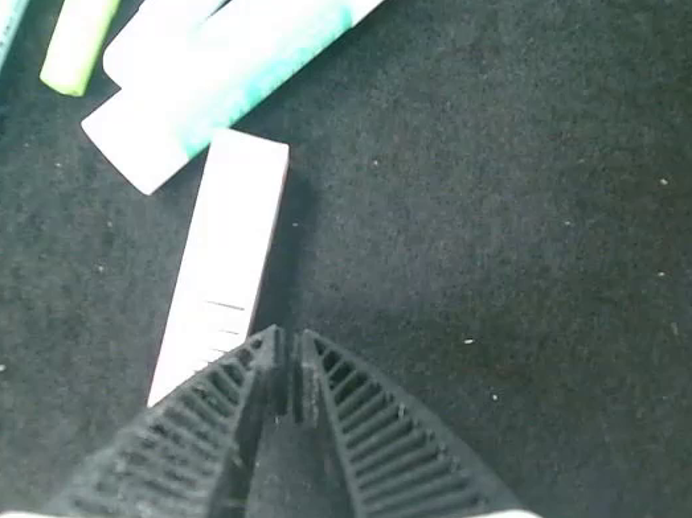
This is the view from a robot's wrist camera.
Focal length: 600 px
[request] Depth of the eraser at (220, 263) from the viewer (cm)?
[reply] I'd estimate 12.3 centimeters.
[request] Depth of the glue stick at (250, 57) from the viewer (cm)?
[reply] I'd estimate 12.8 centimeters.
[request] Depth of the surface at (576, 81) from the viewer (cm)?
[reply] I'd estimate 14.2 centimeters.
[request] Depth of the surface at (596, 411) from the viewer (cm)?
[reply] I'd estimate 13.8 centimeters.
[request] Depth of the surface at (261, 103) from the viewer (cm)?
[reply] I'd estimate 13.8 centimeters.
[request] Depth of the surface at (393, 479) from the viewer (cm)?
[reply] I'd estimate 8.8 centimeters.
